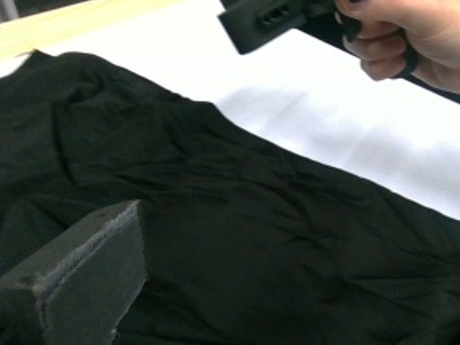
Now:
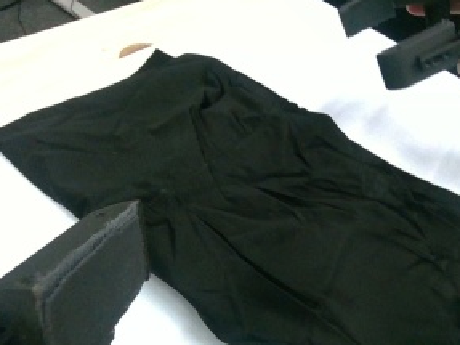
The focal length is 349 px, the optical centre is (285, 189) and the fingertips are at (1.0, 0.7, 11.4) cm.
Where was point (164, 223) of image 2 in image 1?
out of view
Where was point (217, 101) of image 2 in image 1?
[93, 96]
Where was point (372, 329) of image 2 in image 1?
[228, 311]
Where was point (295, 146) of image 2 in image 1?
[170, 134]
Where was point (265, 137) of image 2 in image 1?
[139, 127]
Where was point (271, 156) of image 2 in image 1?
[143, 145]
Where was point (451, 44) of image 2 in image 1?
out of view
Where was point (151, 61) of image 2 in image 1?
[28, 62]
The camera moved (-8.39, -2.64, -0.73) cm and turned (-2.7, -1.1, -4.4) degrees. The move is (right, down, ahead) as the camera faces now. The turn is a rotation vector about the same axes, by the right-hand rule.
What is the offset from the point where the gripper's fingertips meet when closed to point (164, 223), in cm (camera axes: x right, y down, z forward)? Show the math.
Match in image 1: out of view, so can't triangulate
Depth: about 20.1 cm
Right of the camera = (x - centre x) * depth / focal length = (164 - 285) * 20.1 / 349 = -7.0 cm
Down from the camera = (y - centre y) * depth / focal length = (223 - 189) * 20.1 / 349 = 2.0 cm
From the fingertips = (right, down, depth) - fingertips = (-7.0, 2.0, 20.1) - (1.0, 0.7, 11.4) = (-8.0, 1.3, 8.7) cm
If I closed now, would that point be between the fingertips? no
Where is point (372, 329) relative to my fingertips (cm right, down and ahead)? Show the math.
Match in image 1: (228, 311)
Lens distortion: small
With the camera's turn undone = (228, 311) rotated by (2.7, 1.1, 4.4) degrees = (227, 288)
Shift in x = 227 - 372 = -145 px
Pixels from centre = 227 - 285 = -58 px
Depth = (focal length * move right - pixels from centre * move ahead) / shift = (349 * (-8.39) - (-58) * (-0.73)) / (-145) = (-2928.11 - 42.34) / (-145) = -2970.45 / (-145) = 20.5 cm
Right of the camera = (x - centre x) * depth / focal length = (372 - 285) * 20.5 / 349 = 5.1 cm
Down from the camera = (y - centre y) * depth / focal length = (329 - 189) * 20.5 / 349 = 8.2 cm
From the fingertips = (right, down, depth) - fingertips = (5.1, 8.2, 20.5) - (1.0, 0.7, 11.4) = (4.1, 7.5, 9.1) cm
If I closed now, would that point be between the fingertips? no
